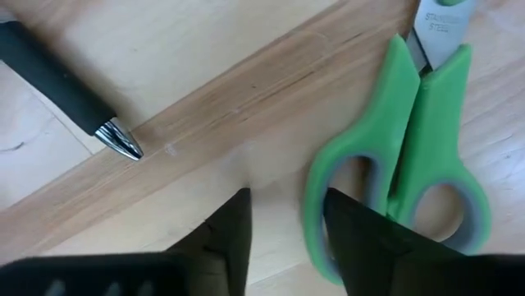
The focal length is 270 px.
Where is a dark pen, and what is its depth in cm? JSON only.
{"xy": [26, 56], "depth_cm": 7.8}
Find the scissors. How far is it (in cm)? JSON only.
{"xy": [420, 90], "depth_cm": 8.6}
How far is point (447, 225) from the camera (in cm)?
11.9
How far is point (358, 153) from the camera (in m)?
0.094
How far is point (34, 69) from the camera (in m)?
0.079
